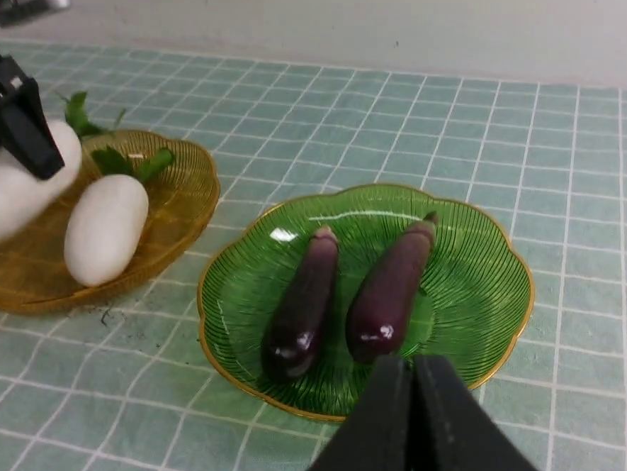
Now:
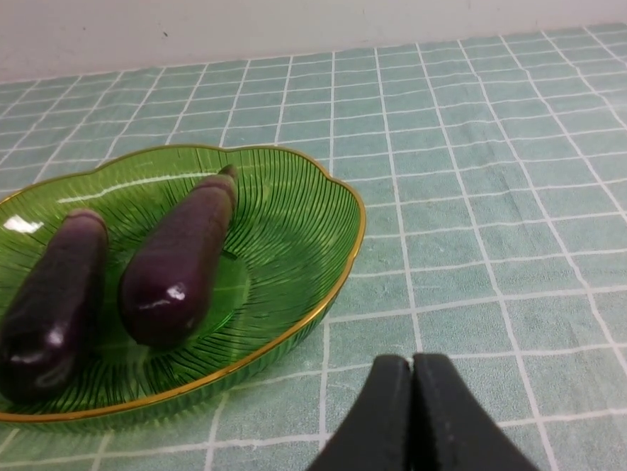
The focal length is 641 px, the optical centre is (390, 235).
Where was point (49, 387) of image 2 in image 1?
[294, 376]
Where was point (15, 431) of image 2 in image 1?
[265, 403]
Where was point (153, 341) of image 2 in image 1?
[363, 360]
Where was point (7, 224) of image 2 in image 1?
[273, 231]
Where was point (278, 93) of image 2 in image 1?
[482, 125]
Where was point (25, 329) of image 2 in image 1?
[285, 332]
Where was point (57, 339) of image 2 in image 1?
[304, 344]
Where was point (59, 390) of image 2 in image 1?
[298, 378]
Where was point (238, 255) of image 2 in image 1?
[428, 293]
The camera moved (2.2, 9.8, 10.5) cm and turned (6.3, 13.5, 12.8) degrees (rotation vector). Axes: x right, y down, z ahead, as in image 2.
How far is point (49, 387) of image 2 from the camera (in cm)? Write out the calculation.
Same point in image 1: (294, 376)
Lens distortion: small
Without the rotation = (294, 376) rotated by (-6.3, -13.5, -12.8) degrees = (172, 501)
Shift in x = 172 - 49 = 123 px
Pixels from centre = 172 - 390 = -218 px
Depth = (focal length · move right - pixels from centre · move ahead) / shift = (641 · 2.2 - (-218) · 10.5) / 123 = (1410.2 - (-2289)) / 123 = 3699.2 / 123 = 30.1 cm
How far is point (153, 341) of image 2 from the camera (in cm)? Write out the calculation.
Same point in image 1: (363, 360)
Lens distortion: small
Without the rotation = (363, 360) rotated by (-6.3, -13.5, -12.8) degrees = (244, 461)
Shift in y = 461 - 341 = 120 px
Pixels from centre = 461 - 235 = 226 px
Depth = (focal length · move down - pixels from centre · move ahead) / shift = (641 · 9.8 - 226 · 10.5) / 120 = (6281.8 - 2373) / 120 = 3908.8 / 120 = 32.6 cm
